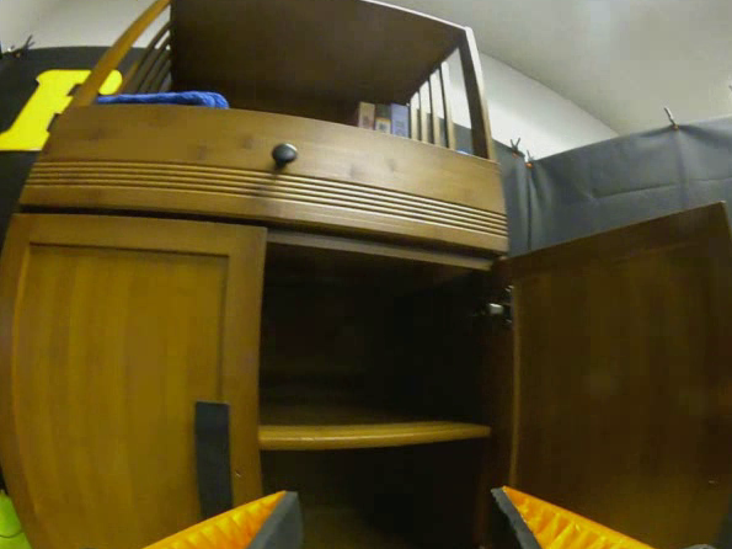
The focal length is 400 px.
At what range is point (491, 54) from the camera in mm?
2231

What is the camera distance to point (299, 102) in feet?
2.949

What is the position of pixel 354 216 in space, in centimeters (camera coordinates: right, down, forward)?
(-1.2, -7.2, 41.9)

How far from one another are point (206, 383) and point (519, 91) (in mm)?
2679

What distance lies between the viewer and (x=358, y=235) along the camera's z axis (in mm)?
427

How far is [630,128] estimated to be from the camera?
260.7cm

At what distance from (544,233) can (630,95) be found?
6.744ft

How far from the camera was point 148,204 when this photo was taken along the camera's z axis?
349 millimetres

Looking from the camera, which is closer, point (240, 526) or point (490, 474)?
point (240, 526)

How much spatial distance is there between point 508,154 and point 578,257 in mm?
1457

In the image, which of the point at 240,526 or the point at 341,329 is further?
the point at 341,329

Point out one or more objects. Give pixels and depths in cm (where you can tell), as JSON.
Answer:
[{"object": "blue cloth", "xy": [161, 97]}, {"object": "inner shelf", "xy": [368, 432], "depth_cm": 38.8}, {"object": "dark upright handle", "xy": [213, 457], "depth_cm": 28.8}, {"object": "wooden shoe cabinet", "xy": [271, 177], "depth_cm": 40.4}, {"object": "green frog toy", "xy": [1, 534]}]

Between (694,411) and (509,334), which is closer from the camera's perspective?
(694,411)

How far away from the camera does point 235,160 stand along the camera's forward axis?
39.7 cm

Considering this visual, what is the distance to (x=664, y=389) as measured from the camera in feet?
0.844

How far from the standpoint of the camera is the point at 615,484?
26.9 centimetres

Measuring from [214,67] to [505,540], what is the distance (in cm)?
103.9

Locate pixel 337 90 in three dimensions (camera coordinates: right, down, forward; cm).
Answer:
(-7.6, -52.6, 88.9)
